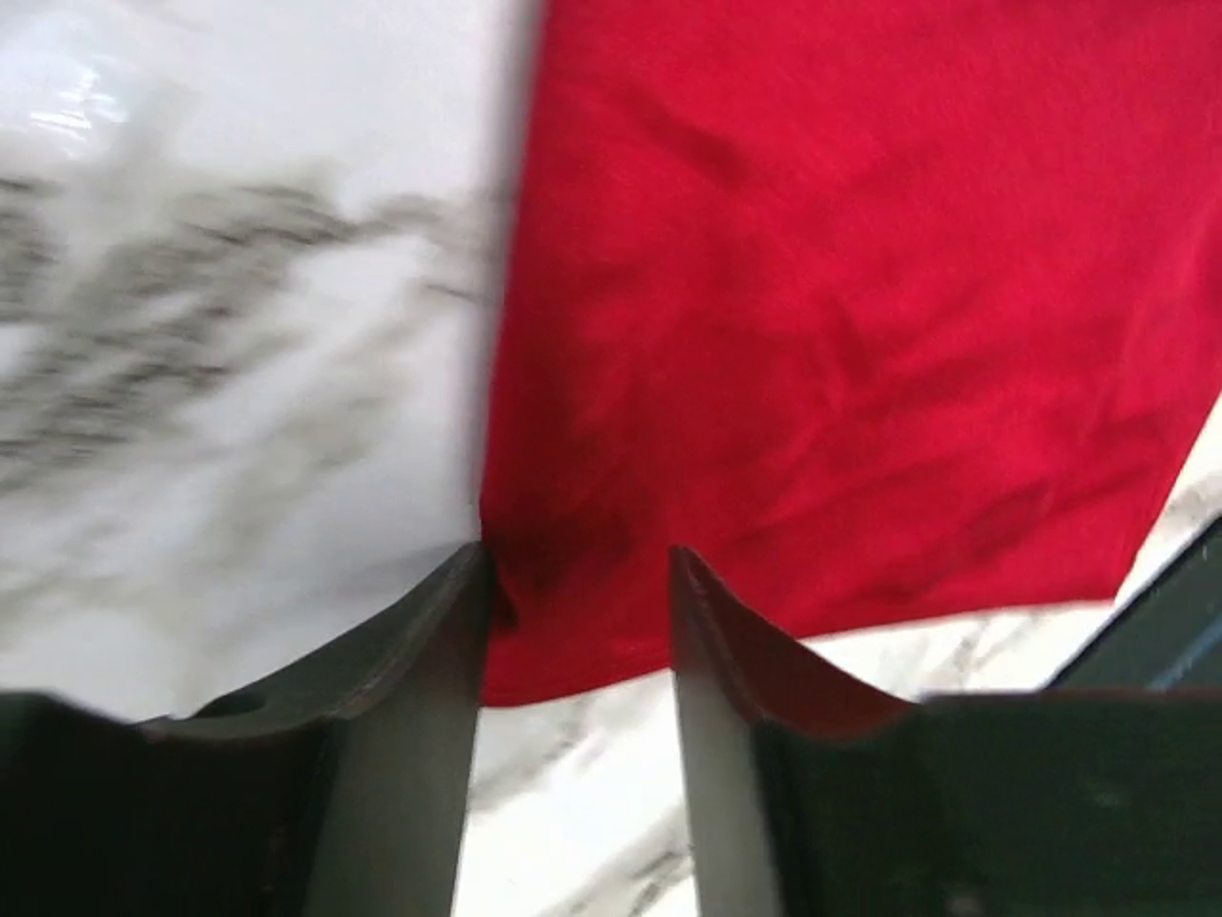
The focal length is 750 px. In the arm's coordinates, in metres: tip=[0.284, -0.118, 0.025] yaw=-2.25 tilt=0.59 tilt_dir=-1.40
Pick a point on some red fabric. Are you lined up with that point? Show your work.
Red fabric: at (863, 329)
Where the gripper would land: (564, 535)
Error right in the picture: about 0.075 m
Error up in the picture: about 0.035 m
Picture right, in the arm's axes = (cos(yaw), sin(yaw)) = (cos(-2.25), sin(-2.25)) = (-0.628, -0.778)
Picture up, in the arm's axes = (-sin(yaw), cos(yaw)) = (0.778, -0.628)
Move = error right * picture right + error up * picture up = 0.075 * (-0.628, -0.778) + 0.035 * (0.778, -0.628) = (-0.020, -0.080) m
Target = tip + move = (0.284, -0.118) + (-0.020, -0.080) = (0.264, -0.198) m
Distance to move = sqrt((-0.020)^2 + (-0.080)^2) = 0.082 m
Lined up (within 0.02 m)? 0.082 >= 0.02, so no
